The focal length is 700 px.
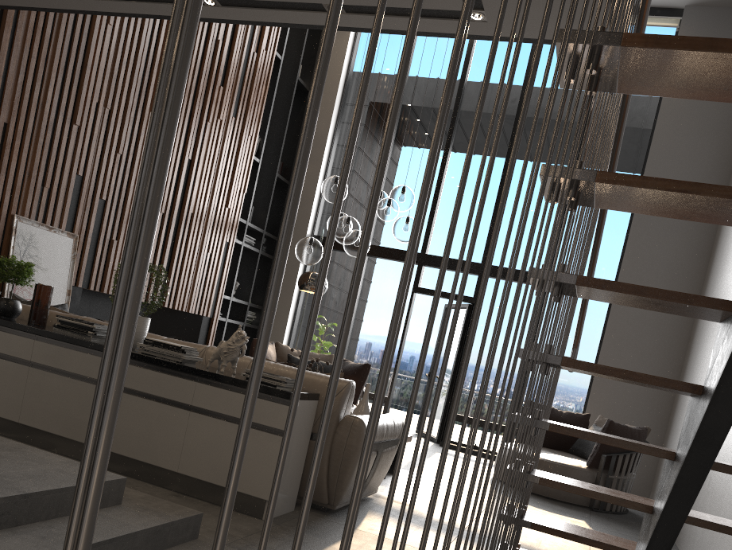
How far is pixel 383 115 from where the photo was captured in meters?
10.5

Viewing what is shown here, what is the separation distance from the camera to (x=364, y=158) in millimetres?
10474

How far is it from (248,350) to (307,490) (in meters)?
9.90

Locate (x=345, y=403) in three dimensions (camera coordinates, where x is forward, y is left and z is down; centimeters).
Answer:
(397, 12, 74)

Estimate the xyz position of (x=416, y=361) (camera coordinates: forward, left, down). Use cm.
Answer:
(2748, -202, 342)

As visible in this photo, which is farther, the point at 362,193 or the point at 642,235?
the point at 362,193

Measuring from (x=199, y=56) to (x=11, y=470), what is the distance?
595 cm

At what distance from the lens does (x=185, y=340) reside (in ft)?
27.6

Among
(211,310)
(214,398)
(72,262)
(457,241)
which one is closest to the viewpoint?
(214,398)

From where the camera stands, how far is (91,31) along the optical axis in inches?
246

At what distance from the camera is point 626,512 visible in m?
6.72

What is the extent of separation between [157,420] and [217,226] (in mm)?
4933

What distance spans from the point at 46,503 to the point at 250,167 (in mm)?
6915

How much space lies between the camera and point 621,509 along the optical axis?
6983 mm

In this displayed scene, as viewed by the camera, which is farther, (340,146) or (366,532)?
(340,146)

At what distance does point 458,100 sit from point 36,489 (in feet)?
28.3

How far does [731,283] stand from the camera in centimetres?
642

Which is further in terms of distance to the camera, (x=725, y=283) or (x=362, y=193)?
(x=362, y=193)

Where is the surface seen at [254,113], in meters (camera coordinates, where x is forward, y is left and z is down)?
(8.89, 1.36, -1.93)

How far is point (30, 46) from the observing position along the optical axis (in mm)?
5675

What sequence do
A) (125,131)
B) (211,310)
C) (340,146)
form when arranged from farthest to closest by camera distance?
(340,146) → (211,310) → (125,131)

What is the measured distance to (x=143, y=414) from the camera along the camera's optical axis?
3837 millimetres

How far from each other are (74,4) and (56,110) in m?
1.71
